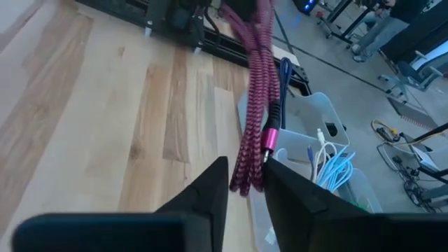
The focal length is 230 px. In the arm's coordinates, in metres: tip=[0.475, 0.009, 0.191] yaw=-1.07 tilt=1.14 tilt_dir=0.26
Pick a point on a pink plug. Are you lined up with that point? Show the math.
Pink plug: pixel (269, 143)
Spot straight below the gripper: (246, 164)
Gap right in the picture ≈ 0.004 m
Gap up in the picture ≈ 0.005 m
Picture right, in the arm's axes = (cos(yaw), sin(yaw)) = (cos(-1.07), sin(-1.07)) = (0.480, -0.877)
Picture up, in the arm's axes = (-sin(yaw), cos(yaw)) = (0.877, 0.480)
Move = gap right × picture right + gap up × picture up = 0.004 × (0.480, -0.877) + 0.005 × (0.877, 0.480) = (0.006, -0.001) m
Goal = tip + move = (0.475, 0.009) + (0.006, -0.001) = (0.481, 0.008) m
Distance to move = √(0.006² + (-0.001)²) = 0.006 m
Lined up (within 0.02 m)? 0.006 < 0.02, so yes
